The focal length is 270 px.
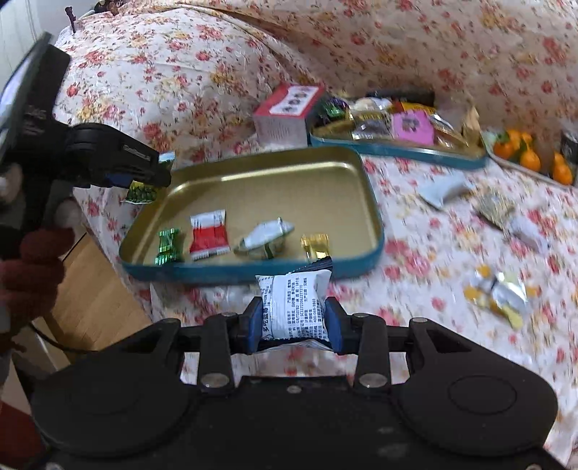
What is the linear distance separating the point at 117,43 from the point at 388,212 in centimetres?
54.3

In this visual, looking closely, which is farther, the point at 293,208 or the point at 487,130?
the point at 487,130

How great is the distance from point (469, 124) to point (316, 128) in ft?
0.877

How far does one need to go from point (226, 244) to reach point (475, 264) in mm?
289

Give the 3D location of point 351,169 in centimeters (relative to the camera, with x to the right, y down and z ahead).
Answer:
(8.2, -9.9, 38.4)

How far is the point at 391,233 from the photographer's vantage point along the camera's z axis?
0.298 metres

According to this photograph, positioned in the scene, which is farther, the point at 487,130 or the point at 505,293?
the point at 487,130

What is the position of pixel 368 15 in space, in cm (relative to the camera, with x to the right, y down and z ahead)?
(13.0, -39.5, 34.6)

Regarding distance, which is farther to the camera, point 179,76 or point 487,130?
point 487,130

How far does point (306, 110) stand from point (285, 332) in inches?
16.01

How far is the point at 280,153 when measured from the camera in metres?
0.396

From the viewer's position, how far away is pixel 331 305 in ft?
0.391

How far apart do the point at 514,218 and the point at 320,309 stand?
317mm

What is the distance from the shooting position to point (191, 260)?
12.24 inches

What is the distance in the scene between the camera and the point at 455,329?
0.207 m

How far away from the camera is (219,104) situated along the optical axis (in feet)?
1.358

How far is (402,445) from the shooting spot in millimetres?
36

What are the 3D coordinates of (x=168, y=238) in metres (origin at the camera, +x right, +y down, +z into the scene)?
(-0.162, 0.002, 0.317)

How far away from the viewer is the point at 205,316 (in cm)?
28.9

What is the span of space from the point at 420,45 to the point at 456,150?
21.5 centimetres

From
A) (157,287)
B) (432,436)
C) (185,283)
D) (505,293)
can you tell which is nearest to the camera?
(432,436)

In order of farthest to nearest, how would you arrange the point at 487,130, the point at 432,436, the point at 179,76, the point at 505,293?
the point at 487,130
the point at 179,76
the point at 505,293
the point at 432,436

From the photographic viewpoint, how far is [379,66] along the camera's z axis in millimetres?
452
